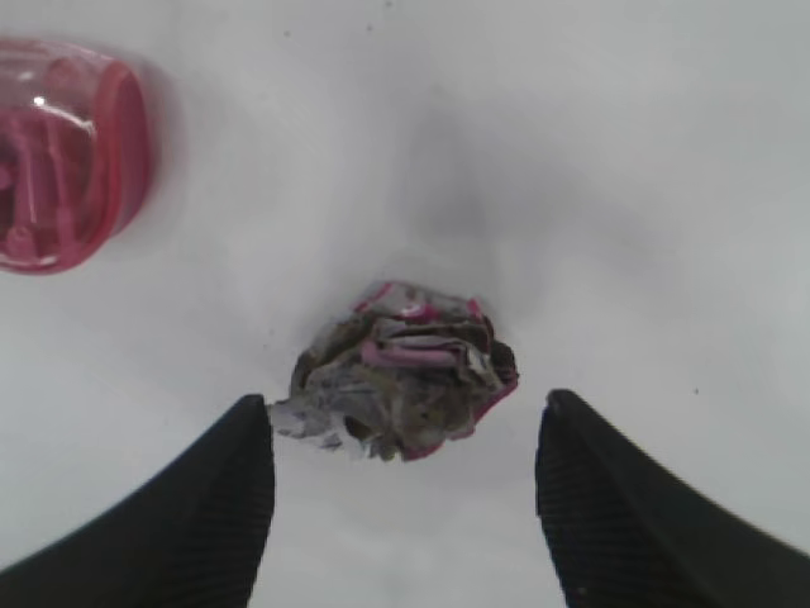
Question: Looking at the image, how far left or right of the fingertips is the pink sharpener? Give it in cm.
Answer: left by 5.7

Question: Give the sideways, vertical and forward/back distances from the fingertips to the paper wad. Give it in cm.
Answer: left by 0.1, up by 0.6, forward by 0.5

Question: How far does the arm still need to advance before the fingertips are even with the pink sharpener? Give it in cm. Digits only.
Answer: 0.8

